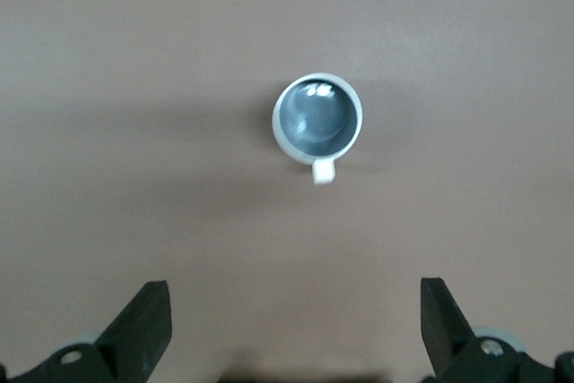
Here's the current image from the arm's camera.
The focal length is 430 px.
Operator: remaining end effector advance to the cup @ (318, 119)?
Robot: Approx. 30.3 centimeters.
